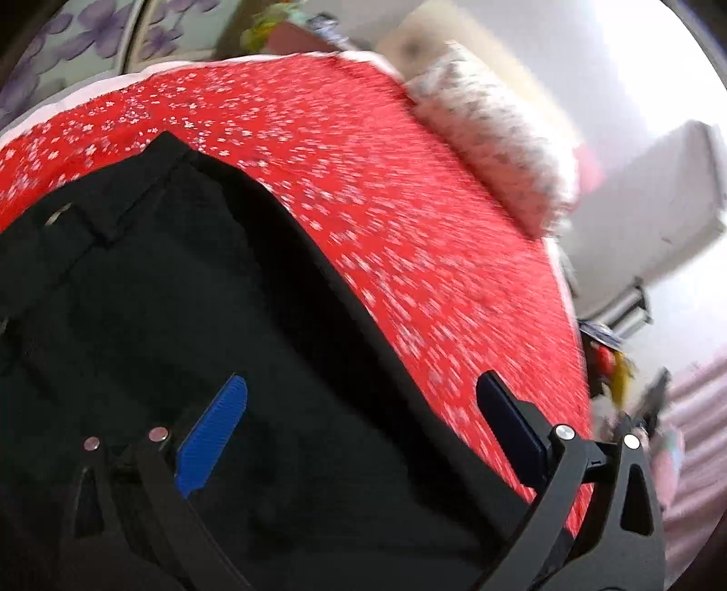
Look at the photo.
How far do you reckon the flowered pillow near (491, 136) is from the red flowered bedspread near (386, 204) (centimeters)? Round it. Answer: 65 cm
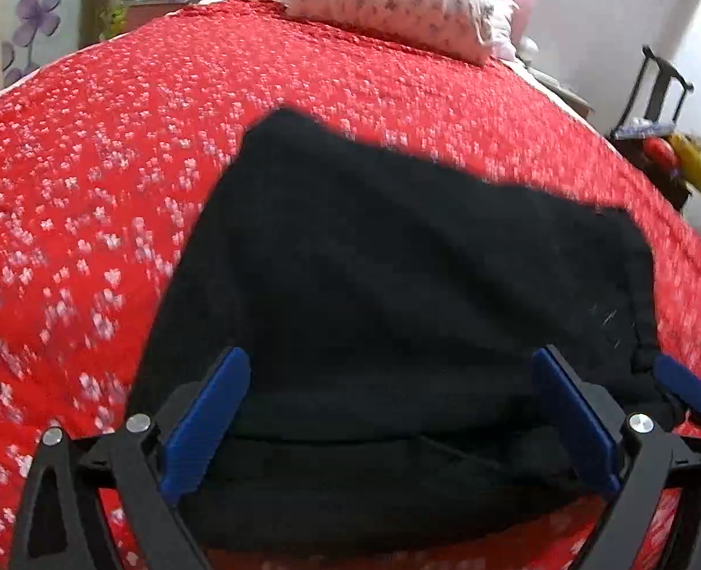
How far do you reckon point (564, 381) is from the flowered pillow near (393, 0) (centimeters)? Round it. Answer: 115 cm
